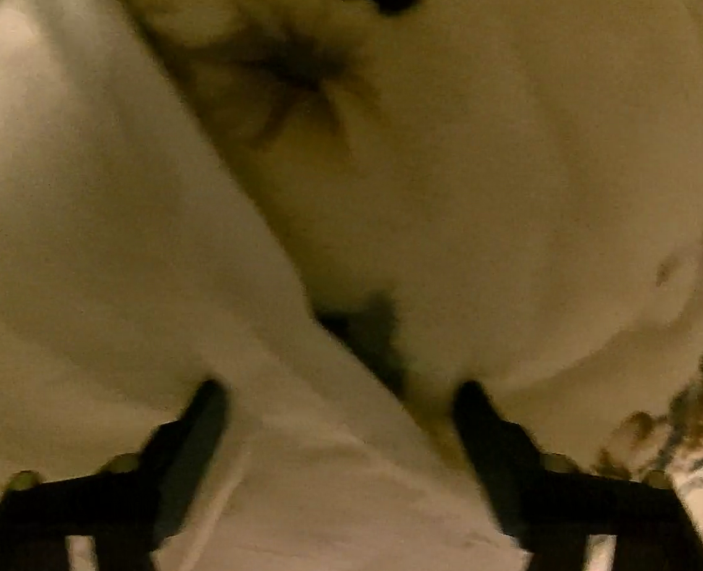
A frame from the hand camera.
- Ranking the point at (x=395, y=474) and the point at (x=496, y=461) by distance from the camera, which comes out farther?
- the point at (x=395, y=474)
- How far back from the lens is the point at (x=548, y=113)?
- 72 millimetres
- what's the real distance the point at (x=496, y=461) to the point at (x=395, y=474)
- 39 millimetres
